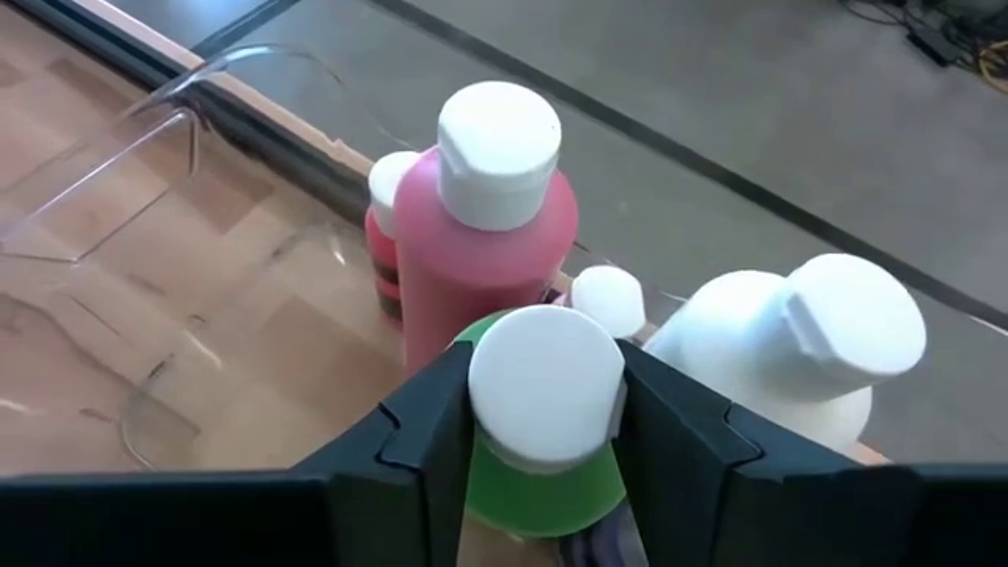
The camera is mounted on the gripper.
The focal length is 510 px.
- Jaw opening for the white cap near <498, 120>?
- A grasp on the white cap near <498, 120> requires a jaw opening of about 2.5 cm.
- What's the distance to the small bottle near <789, 340> from the camera position?
- The camera's distance to the small bottle near <789, 340> comes out to 10.4 cm.
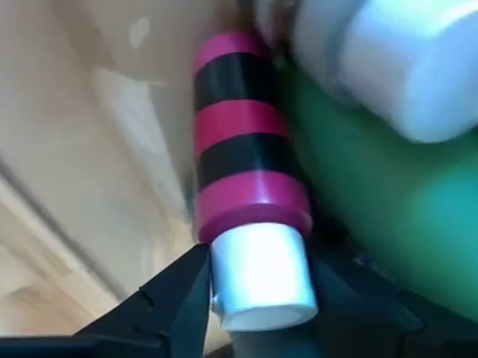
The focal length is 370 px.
- What's the distance to the white cap near <264, 302> from the camera position?
- The camera's distance to the white cap near <264, 302> comes out to 8.5 cm.
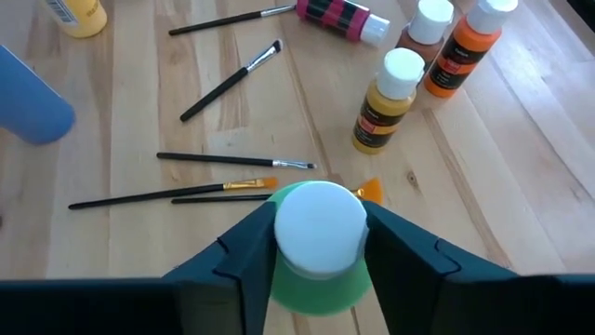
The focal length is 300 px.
- What's the distance to the white cap near <321, 227> from the camera position?
- The camera's distance to the white cap near <321, 227> comes out to 8.9 cm.
